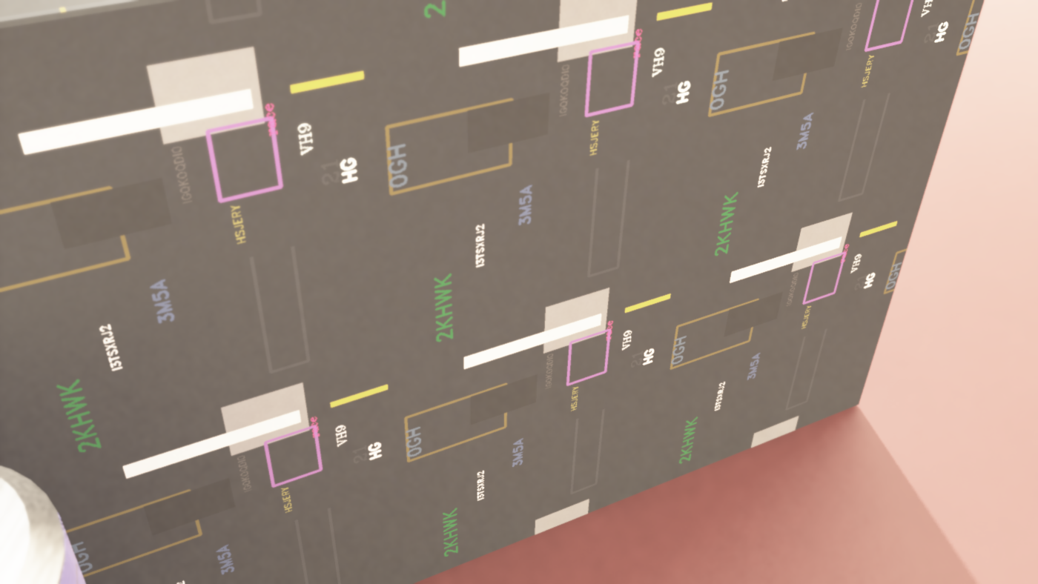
deeper object, point (327, 113) vs point (437, 322):
point (437, 322)
point (919, 236) distance to camera:
463 millimeters
depth at point (533, 230):
250 millimeters
3D distance between point (411, 351) and point (919, 236):
298 millimeters
closer: point (285, 310) or point (574, 531):
point (285, 310)
